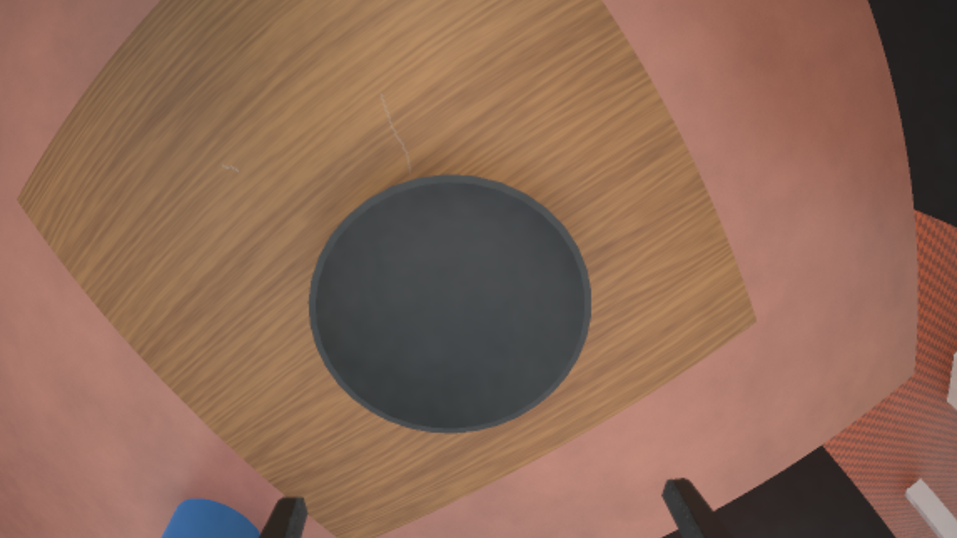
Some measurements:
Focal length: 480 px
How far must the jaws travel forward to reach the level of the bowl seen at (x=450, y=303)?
The bowl seen at (x=450, y=303) is 121 mm ahead.
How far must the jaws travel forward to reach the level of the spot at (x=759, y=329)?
The spot at (x=759, y=329) is 127 mm ahead.
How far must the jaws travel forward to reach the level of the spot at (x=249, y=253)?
The spot at (x=249, y=253) is 125 mm ahead.
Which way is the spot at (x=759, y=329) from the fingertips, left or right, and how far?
About 167 mm to the right, I think.
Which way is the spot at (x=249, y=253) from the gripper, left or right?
Pretty sure it's left.
